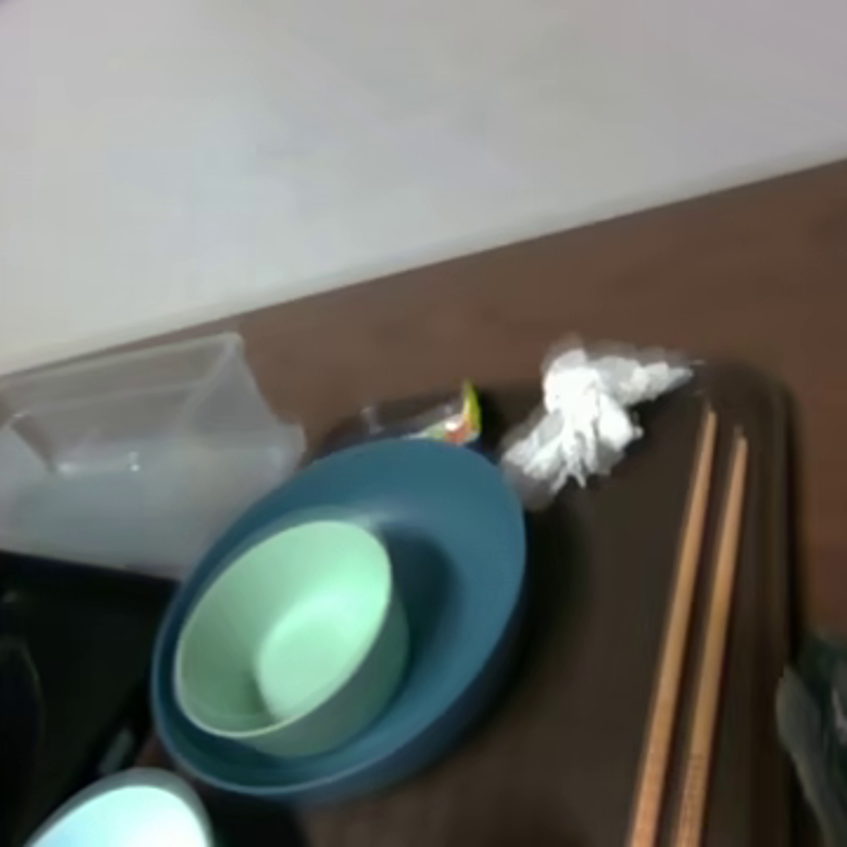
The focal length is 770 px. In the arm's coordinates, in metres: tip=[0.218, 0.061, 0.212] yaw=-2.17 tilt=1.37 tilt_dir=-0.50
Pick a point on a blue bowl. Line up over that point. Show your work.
Blue bowl: pixel (419, 490)
Spot straight below the gripper: below the image
Gap right in the image ≈ -0.083 m
Gap up in the image ≈ 0.258 m
Image right, in the arm's axes = (cos(yaw), sin(yaw)) = (cos(-2.17), sin(-2.17)) = (-0.564, -0.826)
Image up, in the arm's axes = (-sin(yaw), cos(yaw)) = (0.826, -0.564)
Move = gap right * image right + gap up * image up = -0.083 * (-0.564, -0.826) + 0.258 * (0.826, -0.564) = (0.260, -0.077) m
Goal = tip + move = (0.218, 0.061) + (0.260, -0.077) = (0.478, -0.016) m
Distance to move = sqrt(0.260^2 + (-0.077)^2) = 0.271 m
Lined up already (within 0.02 m)? 0.271 >= 0.02, so no
